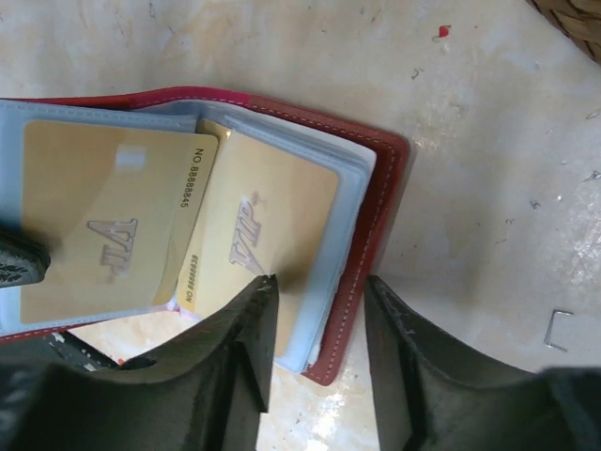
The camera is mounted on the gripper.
Bucketing x into two bins where bin 0 is the right half, which does the tan card at (114, 182) fall in, column 1 or column 0?
A. column 0
B. column 1
B. column 1

If the camera wanted to lean toward the tan card at (114, 182), which way would it lean, left or right?
A. left
B. right
A. left

